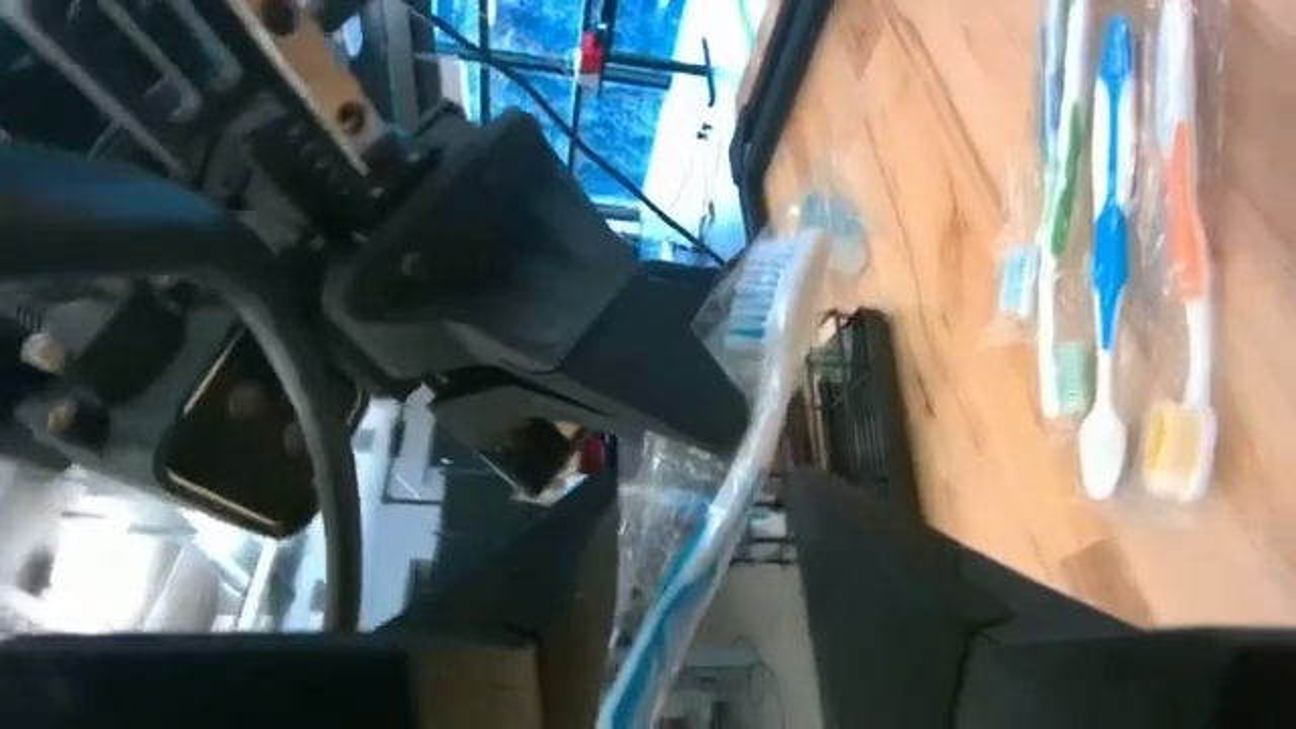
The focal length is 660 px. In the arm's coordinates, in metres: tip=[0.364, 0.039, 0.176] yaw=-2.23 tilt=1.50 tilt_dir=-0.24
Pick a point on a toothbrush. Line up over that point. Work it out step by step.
Toothbrush: pixel (1114, 152)
Where the gripper would land: right of the picture
Gap right in the picture: about 0.004 m
Gap up in the picture: about 0.169 m
Picture right, in the arm's axes = (cos(yaw), sin(yaw)) = (cos(-2.23), sin(-2.23)) = (-0.612, -0.790)
Picture up, in the arm's axes = (-sin(yaw), cos(yaw)) = (0.790, -0.612)
Move = gap right * picture right + gap up * picture up = 0.004 * (-0.612, -0.790) + 0.169 * (0.790, -0.612) = (0.131, -0.107) m
Goal = tip + move = (0.364, 0.039) + (0.131, -0.107) = (0.495, -0.068) m
Length of the move = sqrt(0.131^2 + (-0.107)^2) = 0.169 m
Lined up already (within 0.02 m)? 0.169 >= 0.02, so no
